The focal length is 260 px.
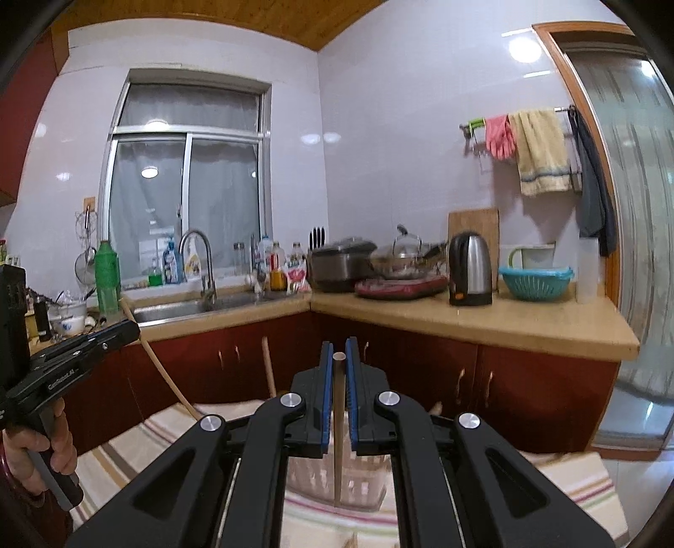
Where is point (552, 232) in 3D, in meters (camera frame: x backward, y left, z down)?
(-0.750, -0.850, -0.204)

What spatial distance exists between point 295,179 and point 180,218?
80.4 centimetres

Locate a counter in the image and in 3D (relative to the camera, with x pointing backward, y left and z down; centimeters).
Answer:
(484, 321), at (-57.1, -36.4, 9.2)

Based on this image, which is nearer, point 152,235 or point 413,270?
point 413,270

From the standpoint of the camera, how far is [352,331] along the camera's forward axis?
35.36 inches

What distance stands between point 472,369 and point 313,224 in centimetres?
144.0

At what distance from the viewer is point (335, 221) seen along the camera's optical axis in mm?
1771

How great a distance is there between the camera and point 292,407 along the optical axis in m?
0.073

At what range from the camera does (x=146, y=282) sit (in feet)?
3.651

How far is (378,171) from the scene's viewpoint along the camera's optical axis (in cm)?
142.0

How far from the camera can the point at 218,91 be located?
1.381 m

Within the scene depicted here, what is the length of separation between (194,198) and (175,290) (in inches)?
24.09

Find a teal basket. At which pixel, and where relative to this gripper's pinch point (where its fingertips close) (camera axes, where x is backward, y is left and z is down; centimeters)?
(534, 283), offset (-50.4, -60.5, -4.0)

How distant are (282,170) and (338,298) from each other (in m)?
1.034

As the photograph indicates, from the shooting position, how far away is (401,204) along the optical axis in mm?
1334

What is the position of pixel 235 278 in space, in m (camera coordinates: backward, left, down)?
(-1.416, 0.602, -0.031)

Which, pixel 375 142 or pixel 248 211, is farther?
pixel 248 211

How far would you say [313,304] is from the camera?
1061 mm

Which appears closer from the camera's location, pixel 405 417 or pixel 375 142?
pixel 405 417
